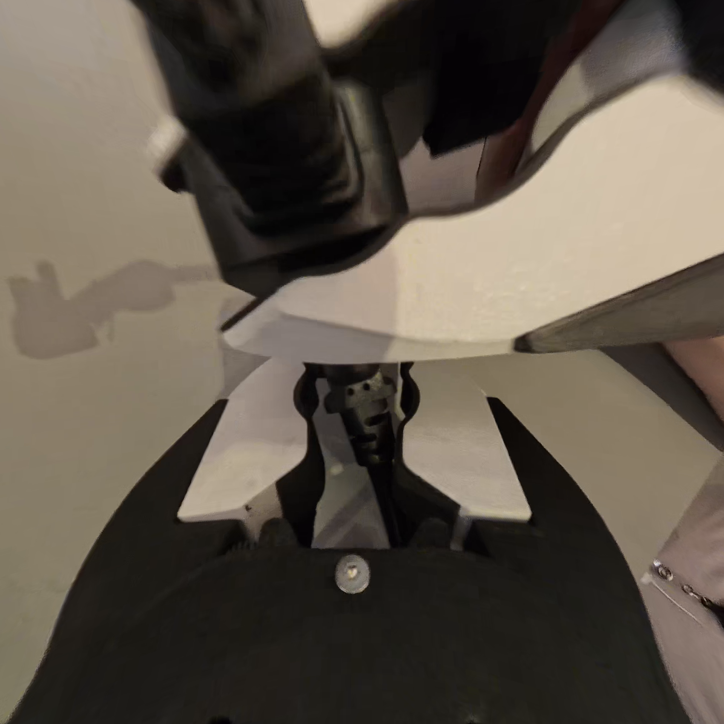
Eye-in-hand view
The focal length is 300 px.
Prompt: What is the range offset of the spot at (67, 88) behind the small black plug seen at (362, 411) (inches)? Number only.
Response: 1.9

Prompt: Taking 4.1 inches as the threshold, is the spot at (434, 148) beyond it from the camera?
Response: Nope

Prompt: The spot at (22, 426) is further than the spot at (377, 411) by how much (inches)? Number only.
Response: 2.9

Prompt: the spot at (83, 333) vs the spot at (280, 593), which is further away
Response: spot at (83, 333)

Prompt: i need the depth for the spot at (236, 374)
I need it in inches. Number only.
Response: 6.8

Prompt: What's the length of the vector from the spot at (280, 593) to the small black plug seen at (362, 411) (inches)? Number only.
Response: 2.0

